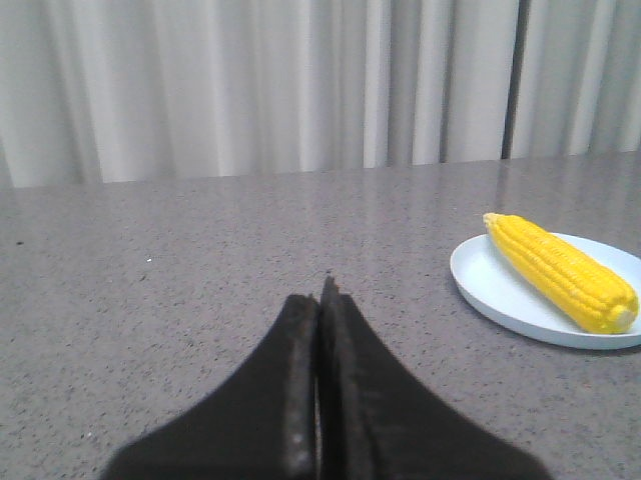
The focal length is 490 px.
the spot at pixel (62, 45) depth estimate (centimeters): 70
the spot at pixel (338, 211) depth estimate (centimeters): 64
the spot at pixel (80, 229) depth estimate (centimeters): 60
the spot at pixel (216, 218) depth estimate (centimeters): 63
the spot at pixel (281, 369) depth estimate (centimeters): 8
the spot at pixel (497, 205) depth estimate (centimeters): 65
